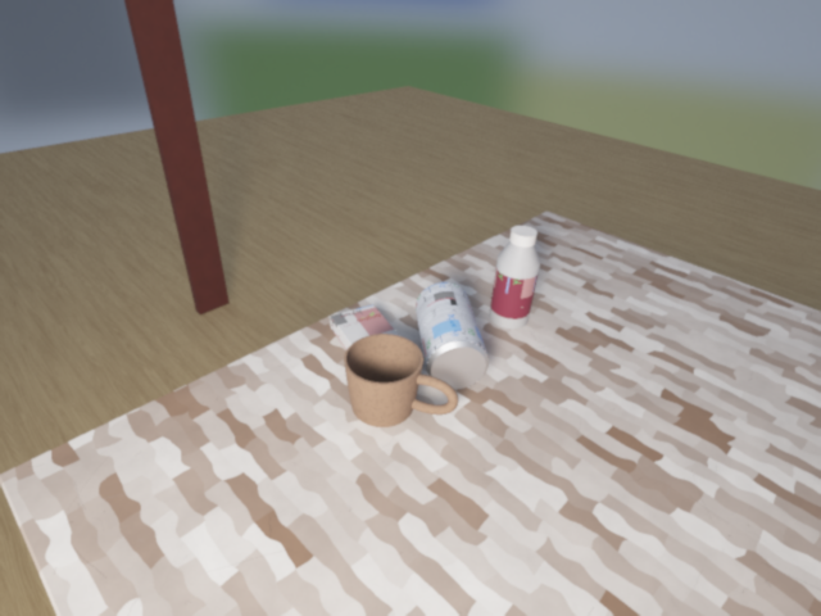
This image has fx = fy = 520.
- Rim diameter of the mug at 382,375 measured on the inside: 2.8in
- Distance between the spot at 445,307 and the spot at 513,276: 4.0in
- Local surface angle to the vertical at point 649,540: 90 degrees
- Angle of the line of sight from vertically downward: 56 degrees
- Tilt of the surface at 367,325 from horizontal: 0 degrees
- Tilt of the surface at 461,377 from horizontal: 90 degrees
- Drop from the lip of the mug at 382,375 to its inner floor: 2.3in
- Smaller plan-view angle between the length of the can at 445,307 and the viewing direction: 7 degrees
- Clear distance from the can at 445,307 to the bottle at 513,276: 1.5in
